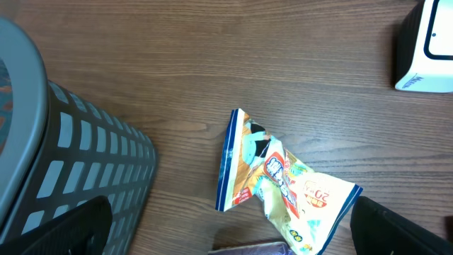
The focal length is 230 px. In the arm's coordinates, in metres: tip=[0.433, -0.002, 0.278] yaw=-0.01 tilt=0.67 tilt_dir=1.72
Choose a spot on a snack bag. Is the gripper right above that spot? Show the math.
Snack bag: at (308, 198)
Where the gripper would land: (246, 187)
Offset right in the picture ≈ 0.084 m
Offset up in the picture ≈ -0.015 m
Picture right, in the arm's axes = (cos(yaw), sin(yaw)) = (cos(-0.01), sin(-0.01)) = (1.000, -0.010)
Picture up, in the arm's axes = (-sin(yaw), cos(yaw)) = (0.010, 1.000)
Move = offset right × picture right + offset up × picture up = 0.084 × (1.000, -0.010) + (-0.015) × (0.010, 1.000) = (0.084, -0.016) m
Target = tip + move = (0.433, -0.002) + (0.084, -0.016) = (0.517, -0.018) m
Distance to move = √(0.084² + (-0.016)²) = 0.086 m
Lined up (within 0.02 m)? 0.086 ≥ 0.02, so no
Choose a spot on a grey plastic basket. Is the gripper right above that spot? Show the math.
Grey plastic basket: at (78, 156)
Where the gripper would land: (246, 187)
Offset right in the picture ≈ -0.130 m
Offset up in the picture ≈ 0.028 m
Picture right, in the arm's axes = (cos(yaw), sin(yaw)) = (cos(-0.01), sin(-0.01)) = (1.000, -0.010)
Picture up, in the arm's axes = (-sin(yaw), cos(yaw)) = (0.010, 1.000)
Move = offset right × picture right + offset up × picture up = -0.130 × (1.000, -0.010) + 0.028 × (0.010, 1.000) = (-0.130, 0.029) m
Target = tip + move = (0.433, -0.002) + (-0.130, 0.029) = (0.303, 0.027) m
Distance to move = √((-0.130)² + 0.029²) = 0.133 m
Lined up (within 0.02 m)? 0.133 ≥ 0.02, so no
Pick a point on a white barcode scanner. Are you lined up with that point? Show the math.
White barcode scanner: at (425, 37)
Where the gripper would land: (246, 187)
Offset right in the picture ≈ 0.234 m
Offset up in the picture ≈ 0.193 m
Picture right, in the arm's axes = (cos(yaw), sin(yaw)) = (cos(-0.01), sin(-0.01)) = (1.000, -0.010)
Picture up, in the arm's axes = (-sin(yaw), cos(yaw)) = (0.010, 1.000)
Move = offset right × picture right + offset up × picture up = 0.234 × (1.000, -0.010) + 0.193 × (0.010, 1.000) = (0.236, 0.191) m
Target = tip + move = (0.433, -0.002) + (0.236, 0.191) = (0.669, 0.189) m
Distance to move = √(0.236² + 0.191²) = 0.304 m
Lined up (within 0.02 m)? 0.304 ≥ 0.02, so no
